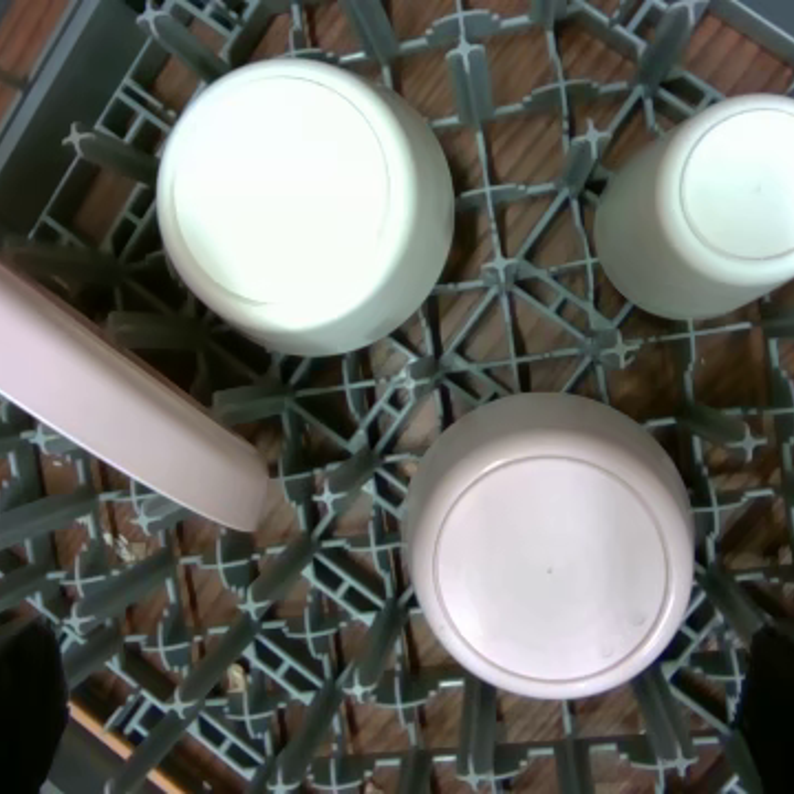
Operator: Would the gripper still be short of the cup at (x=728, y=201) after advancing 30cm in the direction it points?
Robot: nope
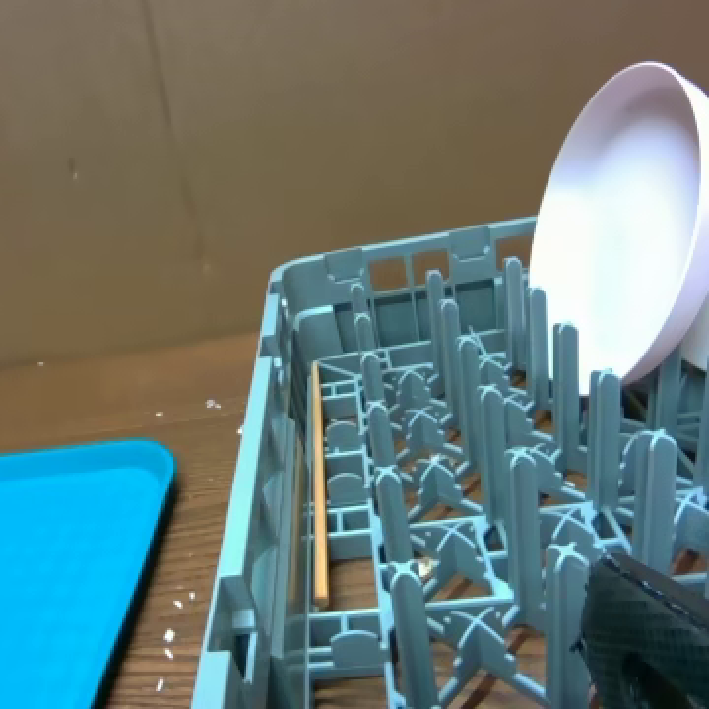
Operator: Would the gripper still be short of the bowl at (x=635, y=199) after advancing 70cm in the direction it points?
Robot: nope
